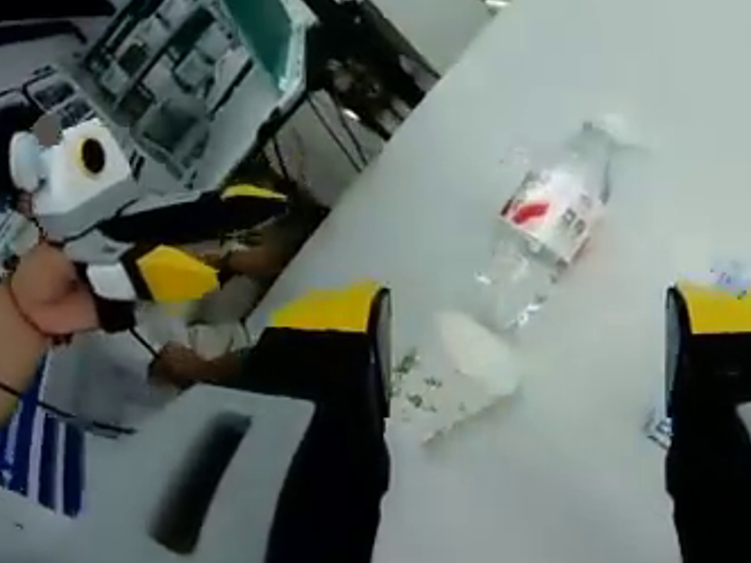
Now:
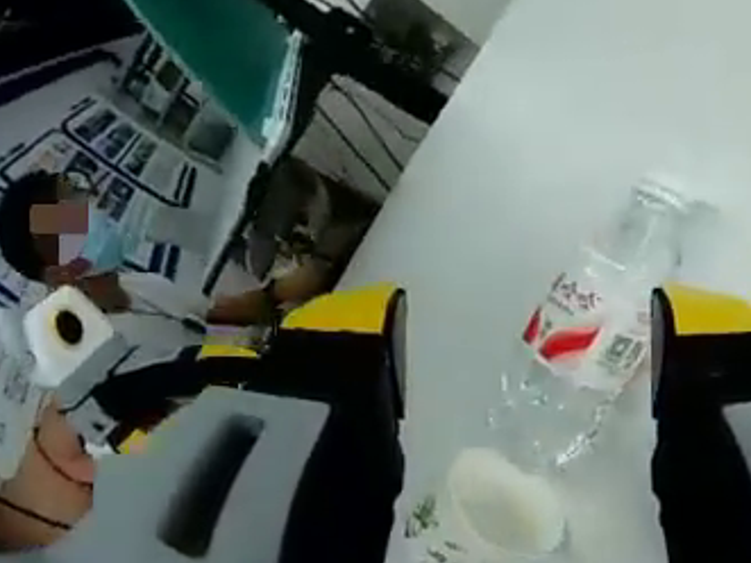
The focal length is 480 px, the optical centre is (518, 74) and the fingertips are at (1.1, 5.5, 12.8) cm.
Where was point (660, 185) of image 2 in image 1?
[604, 123]
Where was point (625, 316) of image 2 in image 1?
[572, 195]
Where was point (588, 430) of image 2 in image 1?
[542, 293]
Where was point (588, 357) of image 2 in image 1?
[547, 222]
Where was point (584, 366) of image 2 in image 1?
[543, 229]
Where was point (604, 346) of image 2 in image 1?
[558, 214]
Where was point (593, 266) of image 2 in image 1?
[551, 171]
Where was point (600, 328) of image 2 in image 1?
[555, 200]
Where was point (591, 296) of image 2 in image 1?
[548, 178]
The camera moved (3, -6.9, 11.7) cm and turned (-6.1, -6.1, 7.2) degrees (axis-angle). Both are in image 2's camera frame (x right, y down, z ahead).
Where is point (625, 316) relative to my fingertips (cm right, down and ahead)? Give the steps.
Match in image 1: (572, 195)
Lens distortion: too large to triangulate
Depth by eye ≈ 19.2 cm
Right of the camera ≈ 4.8 cm
Down from the camera ≈ 10.9 cm
From the fingertips = (right, down, depth) - fingertips = (4.8, 10.9, 19.2) - (1.1, 5.5, 12.8) = (3.7, 5.4, 6.4) cm
Between the fingers? no
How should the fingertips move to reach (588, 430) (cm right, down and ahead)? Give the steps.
Match in image 1: (542, 293)
Lens distortion: too large to triangulate
Depth by eye ≈ 19.1 cm
Right of the camera ≈ 3.5 cm
Down from the camera ≈ 18.0 cm
From the fingertips = (right, down, depth) - fingertips = (3.5, 18.0, 19.1) - (1.1, 5.5, 12.8) = (2.4, 12.5, 6.3) cm
Between the fingers? no
